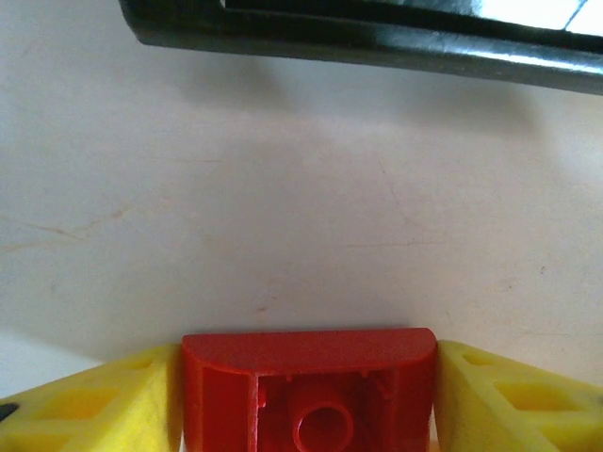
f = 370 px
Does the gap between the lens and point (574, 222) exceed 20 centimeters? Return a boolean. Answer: False
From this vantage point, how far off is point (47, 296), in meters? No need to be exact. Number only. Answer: 0.09
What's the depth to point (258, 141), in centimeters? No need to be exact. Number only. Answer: 9
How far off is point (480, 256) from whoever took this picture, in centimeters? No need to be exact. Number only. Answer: 10
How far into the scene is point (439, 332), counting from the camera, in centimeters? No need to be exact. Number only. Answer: 11
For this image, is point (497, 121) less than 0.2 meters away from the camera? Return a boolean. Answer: True
